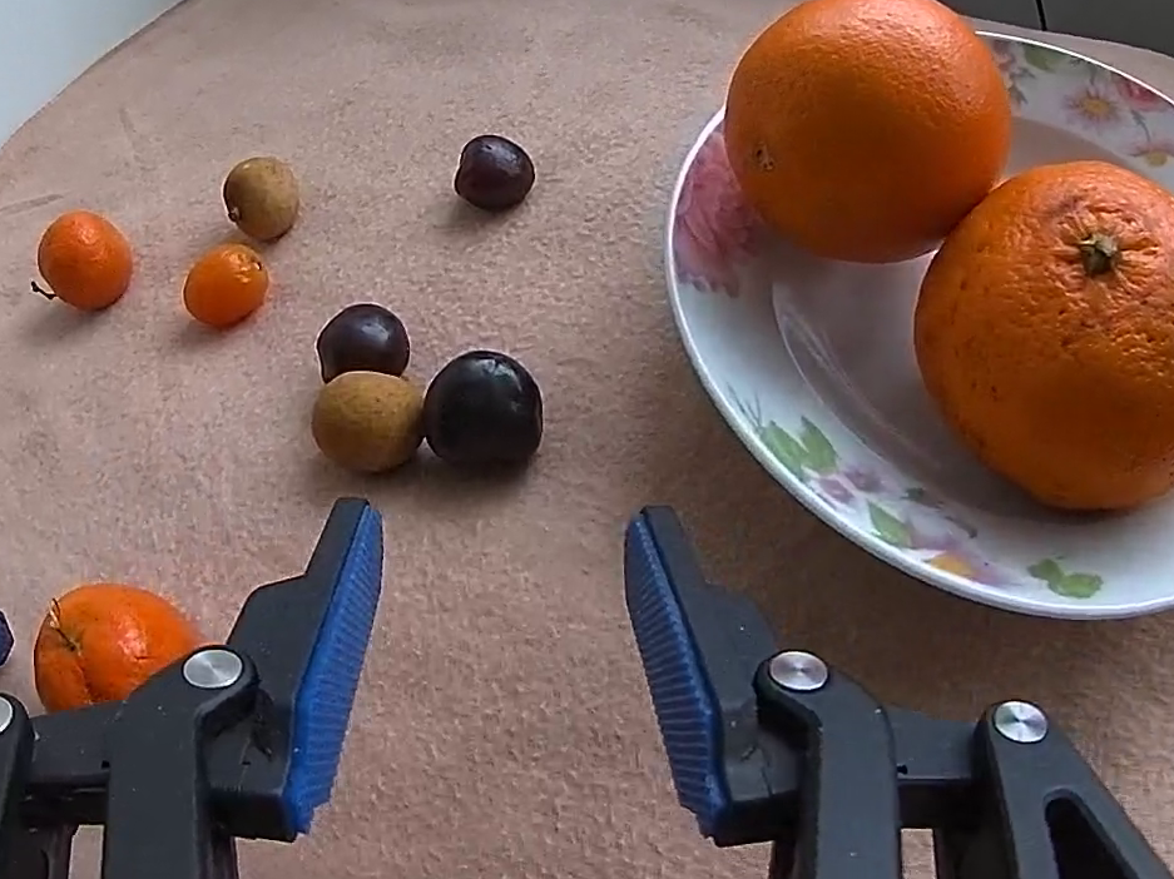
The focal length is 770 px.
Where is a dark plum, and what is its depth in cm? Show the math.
Pixel: (361, 337)
Edge pixels: (317, 345), (407, 336)
Size in pixels = sqrt((407 - 317)^2 + (345 - 336)^2) = 90 px
True size: about 2.4 cm
Distance from the camera = focal length * true size / size in pixels = 770 * 2.4 / 90 = 20.5 cm
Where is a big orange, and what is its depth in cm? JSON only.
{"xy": [868, 112], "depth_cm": 13.4}
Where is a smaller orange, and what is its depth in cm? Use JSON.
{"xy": [228, 281], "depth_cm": 23.2}
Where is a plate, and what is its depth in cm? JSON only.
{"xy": [799, 348], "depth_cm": 16.5}
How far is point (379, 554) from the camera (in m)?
0.117
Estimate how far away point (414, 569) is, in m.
0.167
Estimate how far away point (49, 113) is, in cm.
38.5
